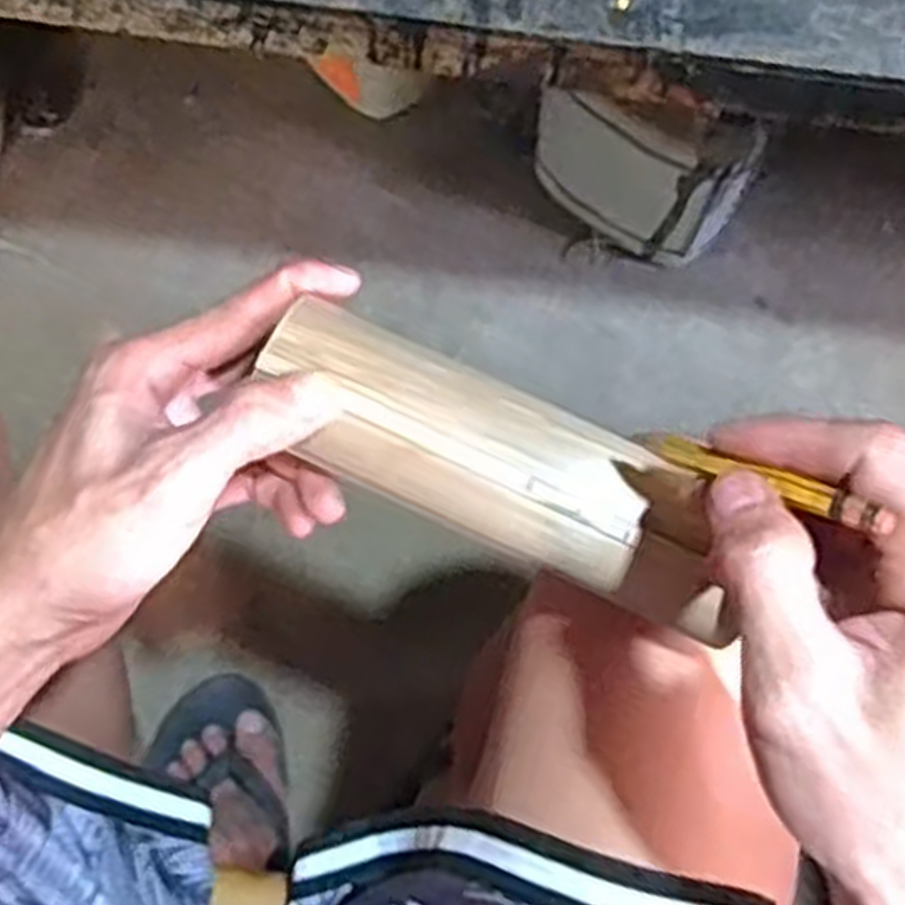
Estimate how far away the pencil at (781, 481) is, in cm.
32.3
